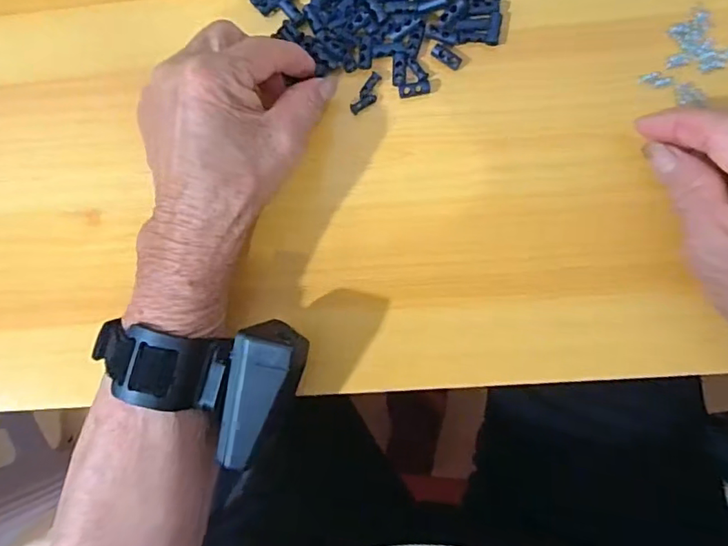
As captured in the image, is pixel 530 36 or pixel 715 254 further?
pixel 530 36

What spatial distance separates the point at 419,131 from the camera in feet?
0.994

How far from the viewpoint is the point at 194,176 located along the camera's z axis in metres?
0.240

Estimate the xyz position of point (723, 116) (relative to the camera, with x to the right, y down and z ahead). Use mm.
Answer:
(166, -74, 250)

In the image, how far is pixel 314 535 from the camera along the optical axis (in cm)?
43.9

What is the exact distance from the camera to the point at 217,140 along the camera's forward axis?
0.774 feet

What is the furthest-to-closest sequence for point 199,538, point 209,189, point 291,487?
point 291,487 → point 199,538 → point 209,189

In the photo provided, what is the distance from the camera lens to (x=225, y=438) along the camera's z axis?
26.7cm

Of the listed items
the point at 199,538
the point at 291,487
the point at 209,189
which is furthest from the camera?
the point at 291,487

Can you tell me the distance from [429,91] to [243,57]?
4.50 inches

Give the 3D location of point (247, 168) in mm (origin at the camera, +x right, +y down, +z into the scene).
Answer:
(-55, -50, 244)

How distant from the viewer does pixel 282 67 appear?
27.0 cm

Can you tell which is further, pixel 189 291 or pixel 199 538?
pixel 199 538

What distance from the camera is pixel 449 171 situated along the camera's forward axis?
30.0 cm

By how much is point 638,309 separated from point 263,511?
0.994ft

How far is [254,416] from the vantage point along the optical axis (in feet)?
0.861

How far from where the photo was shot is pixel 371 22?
298 millimetres

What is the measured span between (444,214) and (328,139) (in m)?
0.081

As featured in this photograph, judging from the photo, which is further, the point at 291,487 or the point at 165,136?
the point at 291,487

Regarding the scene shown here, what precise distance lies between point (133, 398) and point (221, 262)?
0.248ft

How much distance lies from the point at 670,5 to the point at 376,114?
0.585 ft

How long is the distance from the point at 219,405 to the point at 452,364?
0.125 meters

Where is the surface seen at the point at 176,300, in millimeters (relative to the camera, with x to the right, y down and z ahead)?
(-90, 12, 253)
